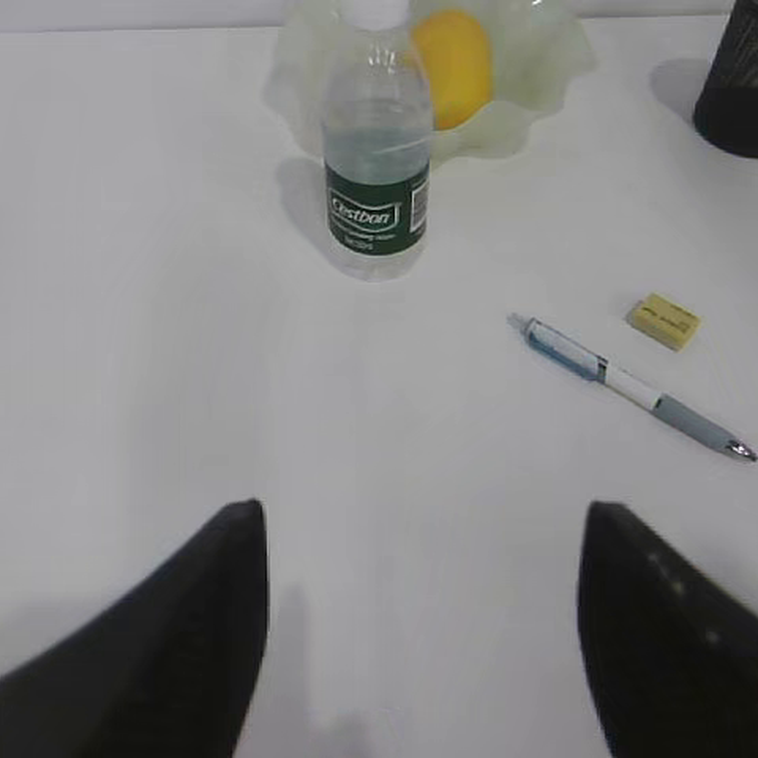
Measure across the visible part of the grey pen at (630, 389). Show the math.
True span ≈ 15.1 cm
Endpoints: (508, 318), (754, 461)
Span in the image = sqrt((754 - 508)^2 + (461 - 318)^2) = 285 px
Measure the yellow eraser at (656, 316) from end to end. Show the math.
True span ≈ 3.4 cm
Endpoints: (638, 306), (691, 336)
Span in the image = sqrt((691 - 638)^2 + (336 - 306)^2) = 61 px
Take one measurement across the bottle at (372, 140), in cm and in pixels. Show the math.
True span ≈ 5.5 cm
Endpoints: (324, 140), (430, 140)
Span in the image = 430 - 324 = 106 px
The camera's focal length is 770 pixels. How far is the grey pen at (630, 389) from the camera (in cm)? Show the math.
Depth = focal length * true span / span in the image = 770 * 15.1 / 285 = 40.8 cm
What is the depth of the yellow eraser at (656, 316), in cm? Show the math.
Depth = focal length * true span / span in the image = 770 * 3.4 / 61 = 42.9 cm
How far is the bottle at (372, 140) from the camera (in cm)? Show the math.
Depth = focal length * true span / span in the image = 770 * 5.5 / 106 = 40.0 cm
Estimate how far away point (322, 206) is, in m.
0.513
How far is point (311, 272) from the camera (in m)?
0.476
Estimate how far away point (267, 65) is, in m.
0.610
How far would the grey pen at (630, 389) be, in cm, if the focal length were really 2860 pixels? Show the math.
Depth = focal length * true span / span in the image = 2860 * 15.1 / 285 = 151.5 cm
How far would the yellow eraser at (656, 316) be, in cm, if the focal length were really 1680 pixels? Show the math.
Depth = focal length * true span / span in the image = 1680 * 3.4 / 61 = 93.6 cm
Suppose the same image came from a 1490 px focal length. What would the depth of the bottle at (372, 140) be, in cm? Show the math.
Depth = focal length * true span / span in the image = 1490 * 5.5 / 106 = 77.3 cm
